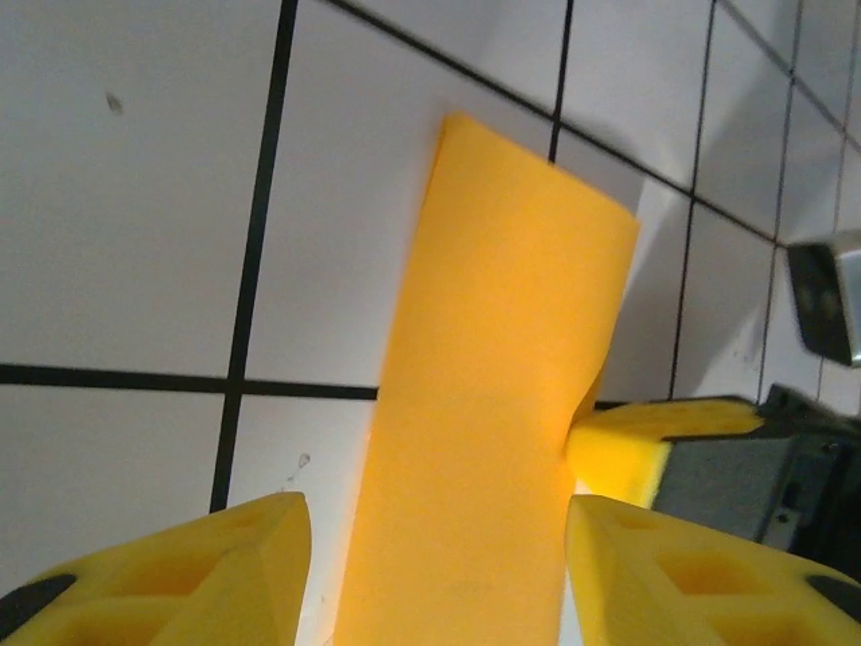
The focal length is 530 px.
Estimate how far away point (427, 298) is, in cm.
15.7
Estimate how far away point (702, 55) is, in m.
0.248
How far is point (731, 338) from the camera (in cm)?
28.0
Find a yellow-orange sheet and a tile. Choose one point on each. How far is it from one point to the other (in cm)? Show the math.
Yellow-orange sheet: at (509, 302), depth ≈ 17.4 cm
Tile: at (366, 106), depth ≈ 14.2 cm
Gap in the image plane ≈ 6.7 cm
Depth gap = 17.4 - 14.2 = 3.2 cm
Straight-line distance = √(gap in the image plane² + depth gap²) = √(6.7² + 3.2²) = 7.4 cm
